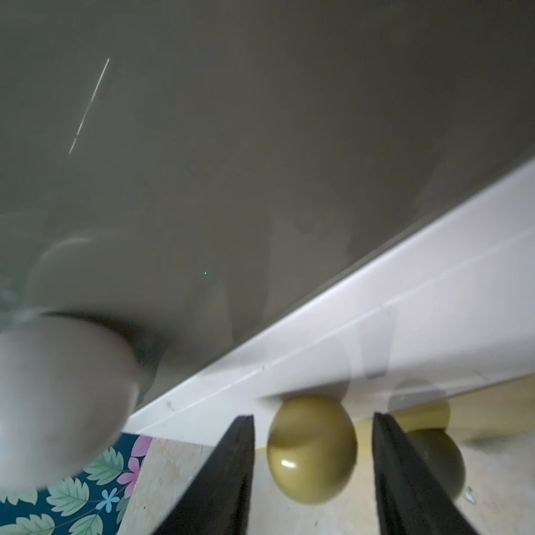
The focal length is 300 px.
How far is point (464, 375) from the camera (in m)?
0.084
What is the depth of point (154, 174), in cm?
3.7
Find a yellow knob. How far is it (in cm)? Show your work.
Position in the image: (312, 446)
Edge pixels: (266, 449), (356, 449)
Size in pixels = 356 - 266 = 90 px
True size: about 2.6 cm
Depth = focal length * true size / size in pixels = 300 * 2.6 / 90 = 8.7 cm
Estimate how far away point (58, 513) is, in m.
0.489
